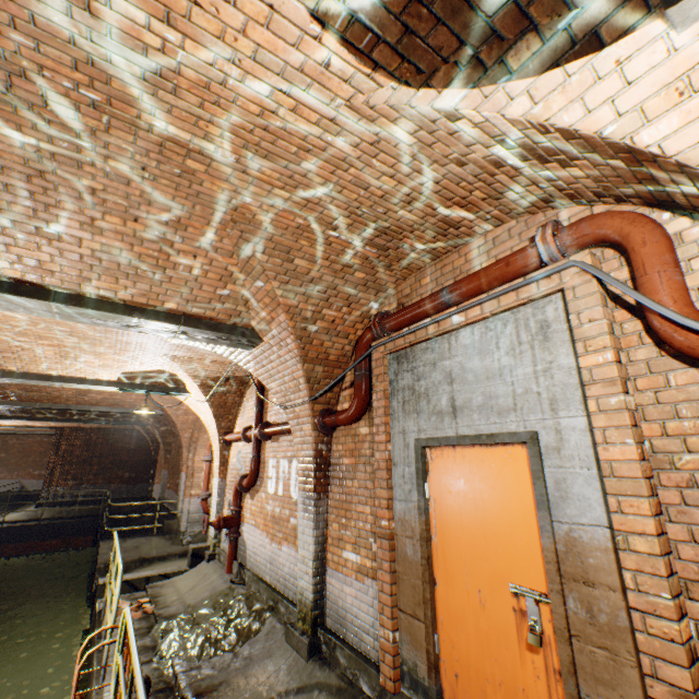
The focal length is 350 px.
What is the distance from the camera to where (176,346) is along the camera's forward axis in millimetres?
6688

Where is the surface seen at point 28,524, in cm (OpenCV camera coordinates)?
(-1420, 777, 1548)

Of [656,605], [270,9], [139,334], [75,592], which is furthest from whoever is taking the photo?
[75,592]

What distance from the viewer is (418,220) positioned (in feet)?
10.3

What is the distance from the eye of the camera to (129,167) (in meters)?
2.57

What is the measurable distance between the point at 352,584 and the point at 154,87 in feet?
16.1

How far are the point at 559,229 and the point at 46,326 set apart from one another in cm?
710

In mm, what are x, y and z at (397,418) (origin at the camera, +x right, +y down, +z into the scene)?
(518, 756, 3811)

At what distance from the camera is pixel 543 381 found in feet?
8.40

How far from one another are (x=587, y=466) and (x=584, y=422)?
11.1 inches

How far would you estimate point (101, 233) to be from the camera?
10.3ft

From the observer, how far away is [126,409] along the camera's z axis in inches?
480

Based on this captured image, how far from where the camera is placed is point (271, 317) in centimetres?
436

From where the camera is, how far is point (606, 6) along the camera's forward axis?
1.40 m

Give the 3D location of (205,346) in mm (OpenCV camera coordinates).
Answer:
(-2486, -47, 6051)

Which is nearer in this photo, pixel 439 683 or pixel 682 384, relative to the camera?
pixel 682 384

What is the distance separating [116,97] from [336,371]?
3593 millimetres

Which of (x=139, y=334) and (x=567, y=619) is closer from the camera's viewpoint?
(x=567, y=619)

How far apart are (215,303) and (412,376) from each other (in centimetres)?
250

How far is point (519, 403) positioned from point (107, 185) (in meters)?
3.60

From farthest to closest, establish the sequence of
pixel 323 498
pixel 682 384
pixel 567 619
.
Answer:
pixel 323 498, pixel 567 619, pixel 682 384

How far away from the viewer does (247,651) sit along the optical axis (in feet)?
15.5

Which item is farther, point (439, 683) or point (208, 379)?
point (208, 379)
